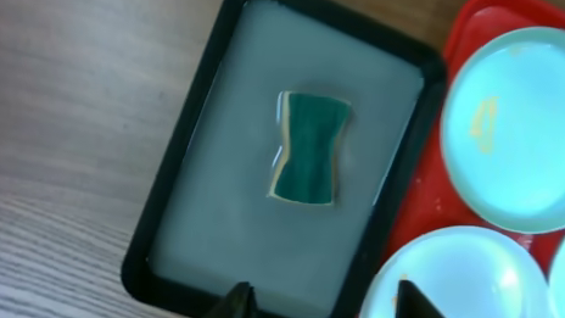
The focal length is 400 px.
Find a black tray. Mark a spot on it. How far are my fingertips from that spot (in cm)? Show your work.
Where the fingertips would meet: pixel (323, 302), depth ≈ 9.5 cm
Black tray: pixel (223, 229), depth ≈ 33.9 cm
Forward = object depth − fingertip depth = 33.9 − 9.5 = 24.4 cm
Right of the fingertips ≈ -8.8 cm
Down from the fingertips ≈ 2.3 cm
Straight-line distance = √(forward² + right² + down²) = √(24.4² + (-8.8)² + 2.3²) = 26.0 cm
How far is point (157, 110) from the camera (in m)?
0.33
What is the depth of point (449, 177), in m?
0.37
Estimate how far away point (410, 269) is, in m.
0.36
